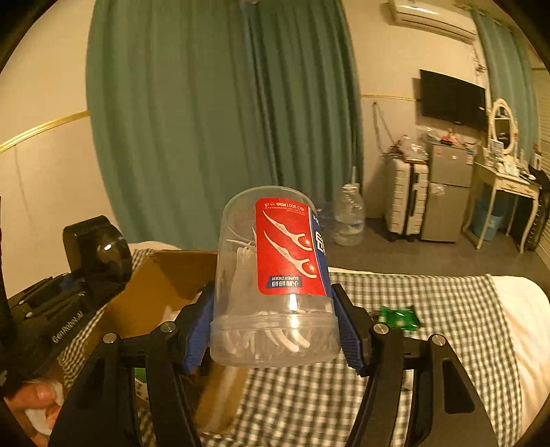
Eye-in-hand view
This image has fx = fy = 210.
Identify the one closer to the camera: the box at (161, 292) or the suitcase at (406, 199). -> The box
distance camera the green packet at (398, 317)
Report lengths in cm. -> ~30.2 cm
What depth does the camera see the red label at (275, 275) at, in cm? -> ~9.1 cm
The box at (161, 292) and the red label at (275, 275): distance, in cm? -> ~40.3 cm
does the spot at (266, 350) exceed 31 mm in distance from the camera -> Yes
